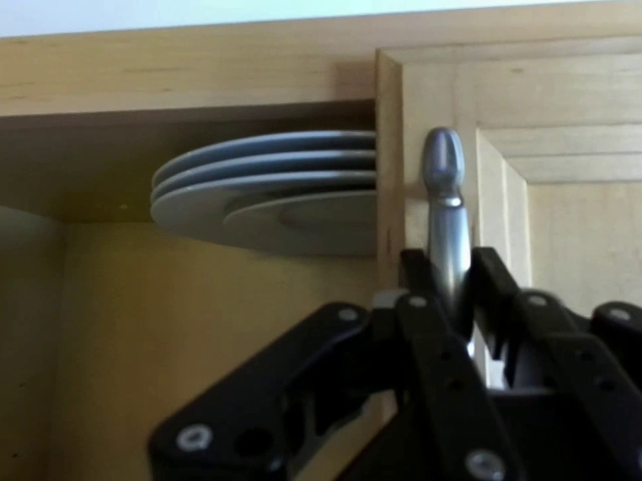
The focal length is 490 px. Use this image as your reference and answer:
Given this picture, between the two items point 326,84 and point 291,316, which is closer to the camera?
point 326,84

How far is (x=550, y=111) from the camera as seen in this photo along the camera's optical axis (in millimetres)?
181

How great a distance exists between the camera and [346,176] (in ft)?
0.717

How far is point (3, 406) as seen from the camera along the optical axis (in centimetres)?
49.7

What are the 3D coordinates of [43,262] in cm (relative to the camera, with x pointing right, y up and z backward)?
(-28.9, -2.4, -54.3)

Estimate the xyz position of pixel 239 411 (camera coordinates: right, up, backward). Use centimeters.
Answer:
(-1.4, -3.1, -8.9)

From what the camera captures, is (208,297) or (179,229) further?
(208,297)

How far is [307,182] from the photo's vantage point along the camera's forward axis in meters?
0.228

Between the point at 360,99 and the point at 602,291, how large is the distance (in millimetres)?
128

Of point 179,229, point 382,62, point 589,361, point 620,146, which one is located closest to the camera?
point 589,361

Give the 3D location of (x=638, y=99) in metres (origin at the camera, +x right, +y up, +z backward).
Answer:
(0.120, 0.053, -0.175)

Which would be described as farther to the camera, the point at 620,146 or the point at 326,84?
the point at 326,84

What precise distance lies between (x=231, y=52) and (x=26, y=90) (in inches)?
4.13

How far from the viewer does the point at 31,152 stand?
0.314 metres

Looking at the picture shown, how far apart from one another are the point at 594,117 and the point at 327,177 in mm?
110

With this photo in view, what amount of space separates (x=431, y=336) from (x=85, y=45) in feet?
0.760

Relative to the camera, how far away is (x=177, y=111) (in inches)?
9.41

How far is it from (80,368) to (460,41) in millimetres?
521

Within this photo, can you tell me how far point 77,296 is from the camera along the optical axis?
0.565 meters

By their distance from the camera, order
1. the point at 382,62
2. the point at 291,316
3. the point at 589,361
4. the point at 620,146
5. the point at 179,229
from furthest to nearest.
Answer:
the point at 291,316 > the point at 179,229 > the point at 382,62 > the point at 620,146 > the point at 589,361

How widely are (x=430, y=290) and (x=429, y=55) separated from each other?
10.8 cm

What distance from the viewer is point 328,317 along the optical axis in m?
0.118

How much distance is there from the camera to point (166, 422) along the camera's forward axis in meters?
0.088
